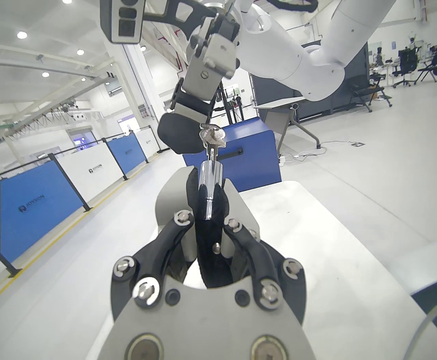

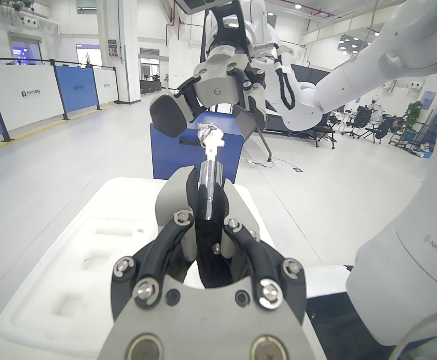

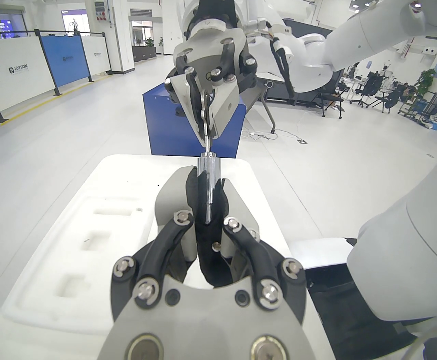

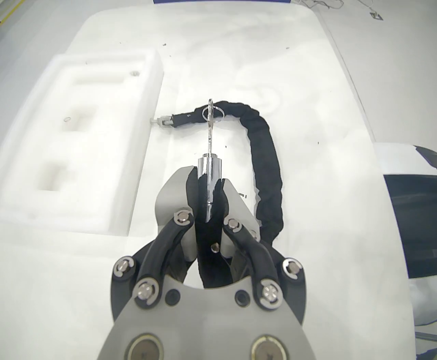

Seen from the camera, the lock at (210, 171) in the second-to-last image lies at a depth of 13 centimetres.
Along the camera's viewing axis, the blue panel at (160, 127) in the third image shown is 69 centimetres out.
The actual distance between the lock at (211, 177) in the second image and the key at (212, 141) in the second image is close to 4 centimetres.
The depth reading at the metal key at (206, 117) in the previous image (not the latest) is 12 centimetres.
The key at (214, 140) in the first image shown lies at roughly 14 centimetres from the camera.
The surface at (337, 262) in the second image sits 117 centimetres from the camera.
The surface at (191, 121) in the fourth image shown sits 25 centimetres from the camera.
